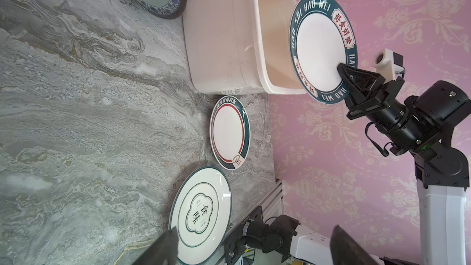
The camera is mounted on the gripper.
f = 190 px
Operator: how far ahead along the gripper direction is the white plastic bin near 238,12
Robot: 29.4 cm forward.
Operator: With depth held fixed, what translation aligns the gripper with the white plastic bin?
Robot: It needs 2.1 cm left and 10.9 cm up.
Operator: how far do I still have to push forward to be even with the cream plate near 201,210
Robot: Approximately 22.9 cm.
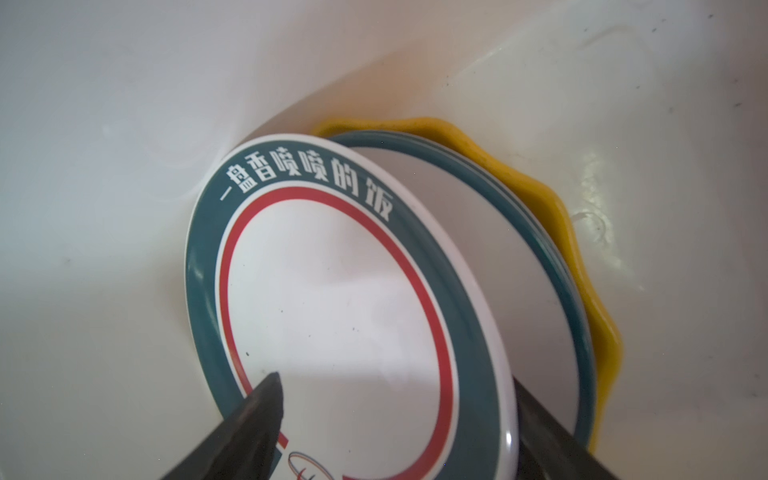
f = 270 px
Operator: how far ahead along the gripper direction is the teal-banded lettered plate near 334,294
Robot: 3.6 cm forward.
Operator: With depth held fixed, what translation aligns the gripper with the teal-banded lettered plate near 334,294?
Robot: It needs 2.2 cm left and 1.0 cm up.
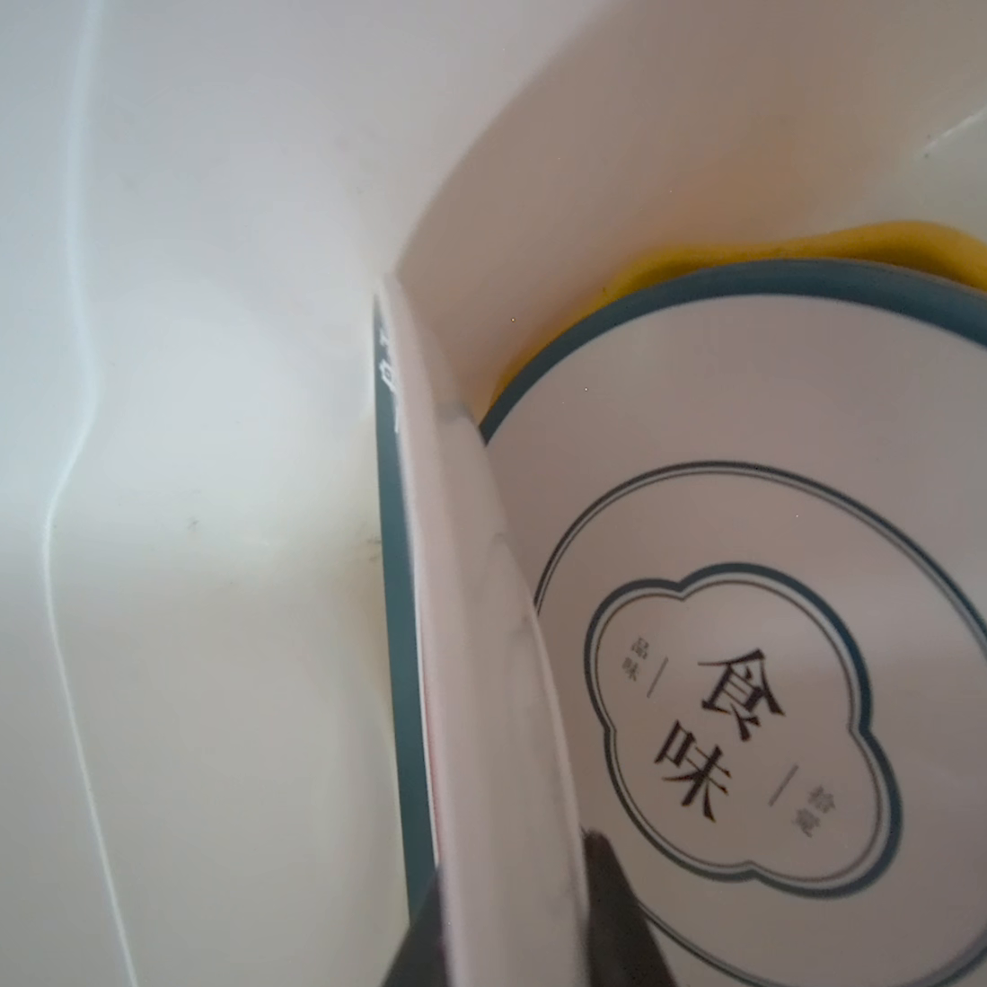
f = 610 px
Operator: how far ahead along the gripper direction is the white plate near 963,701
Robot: 1.5 cm forward.
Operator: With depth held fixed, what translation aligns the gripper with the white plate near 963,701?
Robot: It needs 7.4 cm right and 1.8 cm up.
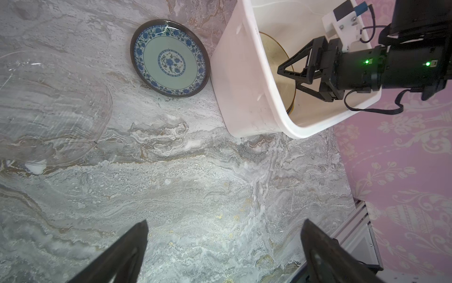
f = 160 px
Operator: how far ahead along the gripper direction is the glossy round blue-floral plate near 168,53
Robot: 30.7 cm forward.
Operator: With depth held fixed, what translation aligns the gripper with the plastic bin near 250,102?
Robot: It needs 4.5 cm right and 2.1 cm up.
